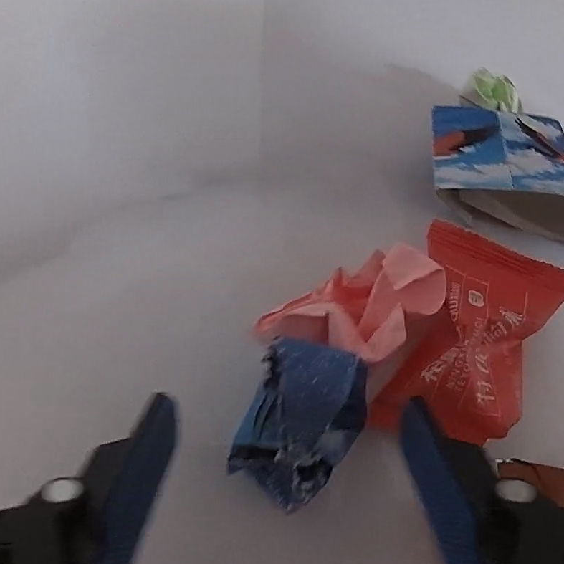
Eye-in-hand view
Measuring x from the photo's centre, increasing to the right, is the brown wrapper at x=552, y=481's horizontal error negative or positive?
=> positive
If a cover slid in from the right edge of the image, would the brown wrapper at x=552, y=481 be hidden before or after the crumpled blue wrapper at x=294, y=443?
=> before
The orange-red packet at x=480, y=350 would end up on which side, left or right, if the picture were turned through 180°?
=> left
Which horizontal direction in the image must a gripper holding the crumpled blue wrapper at x=294, y=443 go to deliver it to the green crumple at x=492, y=89, left or right?
=> right
